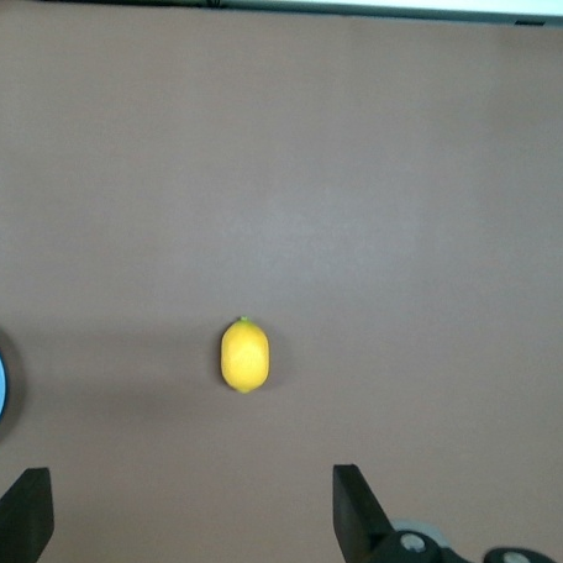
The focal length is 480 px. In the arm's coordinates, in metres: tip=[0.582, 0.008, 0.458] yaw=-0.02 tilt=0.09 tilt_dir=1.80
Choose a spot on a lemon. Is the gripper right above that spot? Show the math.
Lemon: at (245, 345)
Going straight down, the gripper lands at: (221, 334)
Offset right in the picture ≈ 0.028 m
Offset up in the picture ≈ -0.007 m
Picture right, in the arm's axes = (cos(yaw), sin(yaw)) = (cos(-0.02), sin(-0.02)) = (1.000, -0.020)
Picture up, in the arm's axes = (-sin(yaw), cos(yaw)) = (0.020, 1.000)
Move = offset right × picture right + offset up × picture up = 0.028 × (1.000, -0.020) + (-0.007) × (0.020, 1.000) = (0.028, -0.008) m
New position = tip + move = (0.582, 0.008) + (0.028, -0.008) = (0.610, 0.000) m
Distance to move = √(0.028² + (-0.008)²) = 0.029 m
Lined up (within 0.02 m)? 0.029 ≥ 0.02, so no
